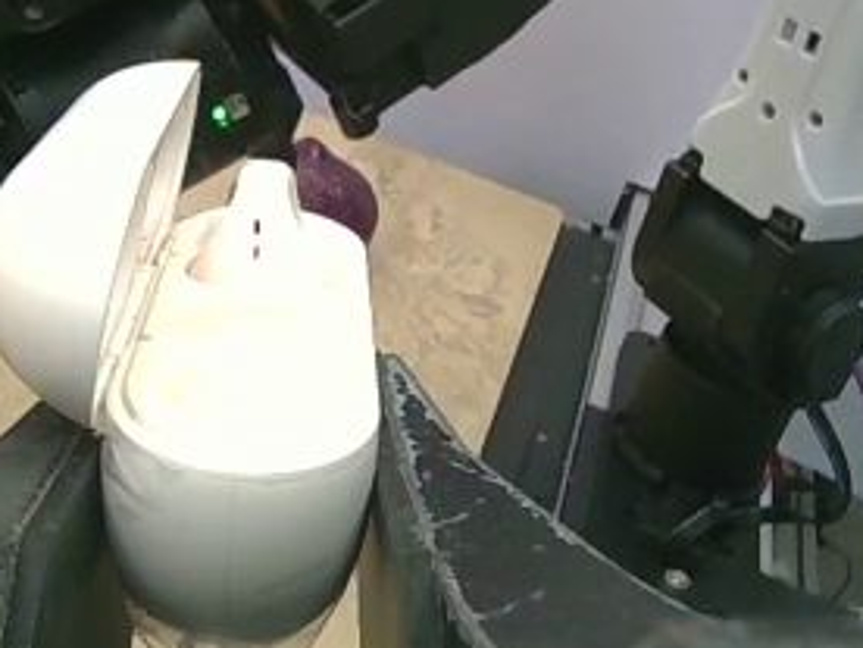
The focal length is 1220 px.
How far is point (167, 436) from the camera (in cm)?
10.0
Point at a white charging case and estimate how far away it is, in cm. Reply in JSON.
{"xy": [229, 396], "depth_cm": 10.4}
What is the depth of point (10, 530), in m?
0.088
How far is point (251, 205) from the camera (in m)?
0.130
